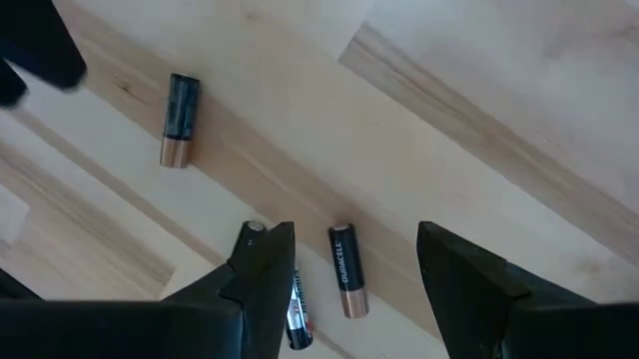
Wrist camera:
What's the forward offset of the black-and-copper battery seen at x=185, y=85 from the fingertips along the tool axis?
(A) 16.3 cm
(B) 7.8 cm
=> B
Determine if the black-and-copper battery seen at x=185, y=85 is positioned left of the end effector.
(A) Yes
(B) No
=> A
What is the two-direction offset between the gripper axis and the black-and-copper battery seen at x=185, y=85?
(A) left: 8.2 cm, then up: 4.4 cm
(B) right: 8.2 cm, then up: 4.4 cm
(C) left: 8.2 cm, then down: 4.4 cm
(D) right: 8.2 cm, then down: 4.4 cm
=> A
